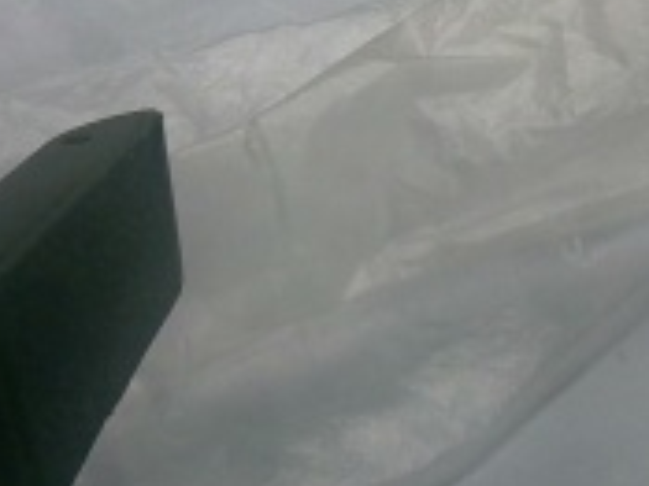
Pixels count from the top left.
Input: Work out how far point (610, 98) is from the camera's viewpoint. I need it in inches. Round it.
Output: Around 6 in.
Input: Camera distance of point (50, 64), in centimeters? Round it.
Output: Around 17 cm.
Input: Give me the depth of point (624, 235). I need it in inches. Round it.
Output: Around 5 in.
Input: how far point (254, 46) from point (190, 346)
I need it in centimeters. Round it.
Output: Around 7 cm.
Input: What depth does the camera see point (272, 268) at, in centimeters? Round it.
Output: Around 13 cm.
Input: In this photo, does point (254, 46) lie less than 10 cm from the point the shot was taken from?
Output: No.
